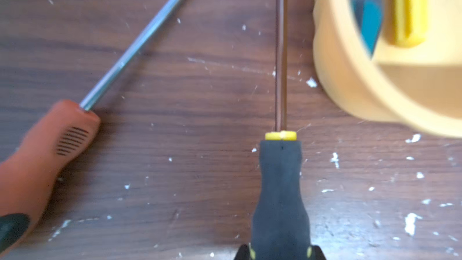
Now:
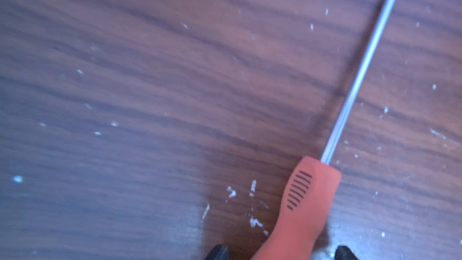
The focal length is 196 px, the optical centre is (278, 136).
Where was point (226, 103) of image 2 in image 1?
out of view
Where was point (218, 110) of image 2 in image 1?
out of view
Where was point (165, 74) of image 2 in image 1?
out of view
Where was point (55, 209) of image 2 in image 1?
out of view
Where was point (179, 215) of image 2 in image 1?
out of view
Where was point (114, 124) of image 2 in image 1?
out of view
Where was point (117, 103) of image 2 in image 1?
out of view
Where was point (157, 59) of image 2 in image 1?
out of view
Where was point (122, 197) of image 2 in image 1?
out of view
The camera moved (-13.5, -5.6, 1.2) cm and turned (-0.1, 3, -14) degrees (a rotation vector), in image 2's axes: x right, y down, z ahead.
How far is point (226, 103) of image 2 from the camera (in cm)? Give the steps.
In image 1: out of view, so can't triangulate
Estimated depth ≈ 9.3 cm
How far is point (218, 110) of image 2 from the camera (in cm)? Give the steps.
In image 1: out of view, so can't triangulate
Estimated depth ≈ 9.3 cm
